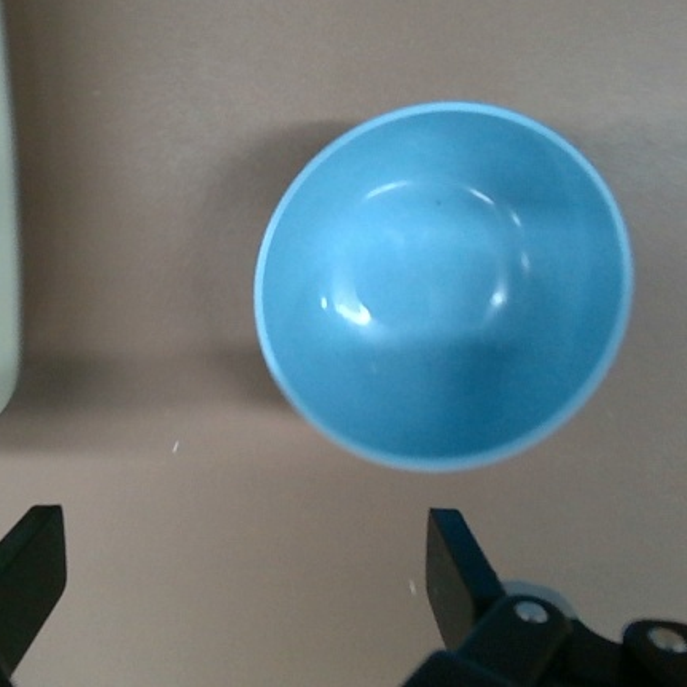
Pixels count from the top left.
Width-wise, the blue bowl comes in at 13.4 centimetres.
